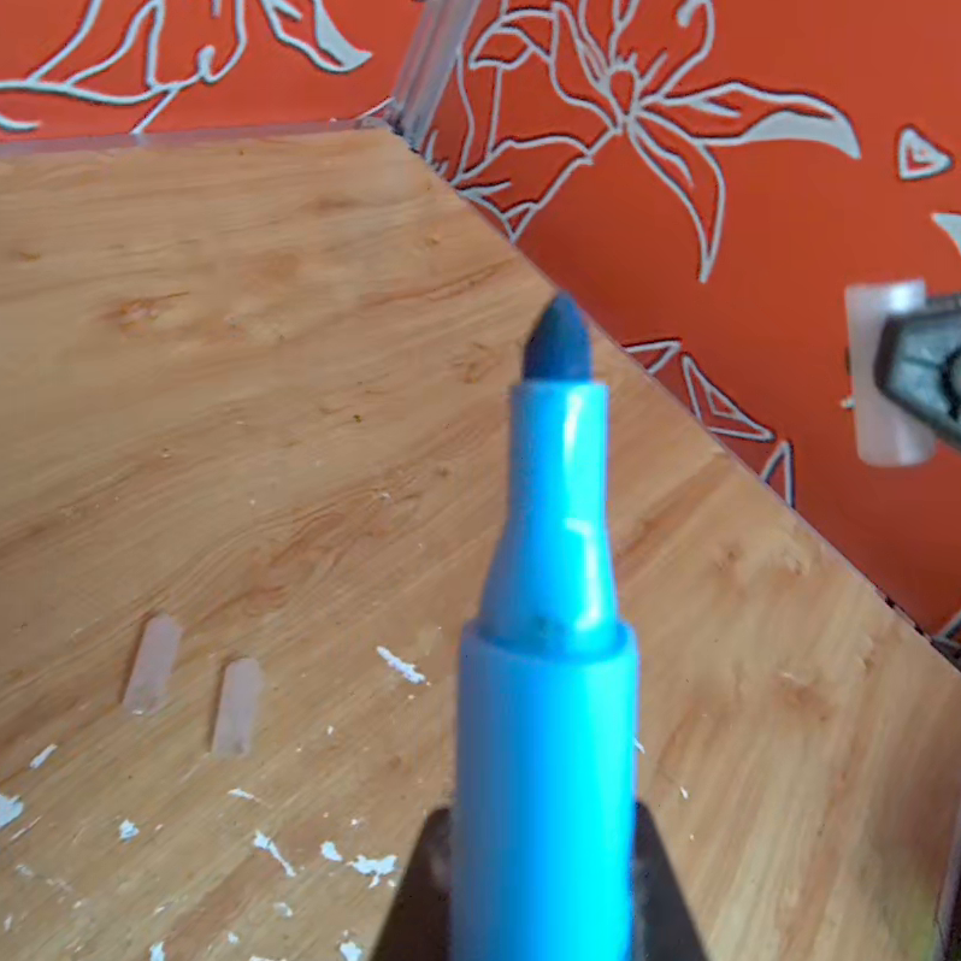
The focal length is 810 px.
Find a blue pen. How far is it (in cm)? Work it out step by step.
Location: (543, 808)
Opposite edges: (458, 712), (635, 716)
Size in pixels = √((635 - 458)² + (716 - 712)²) = 177 px
Real size ≈ 1.4 cm
Distance = focal length · real size / size in pixels = 810 · 1.4 / 177 = 6.4 cm
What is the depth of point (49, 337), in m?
0.454
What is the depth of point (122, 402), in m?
0.446
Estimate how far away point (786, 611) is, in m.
0.587
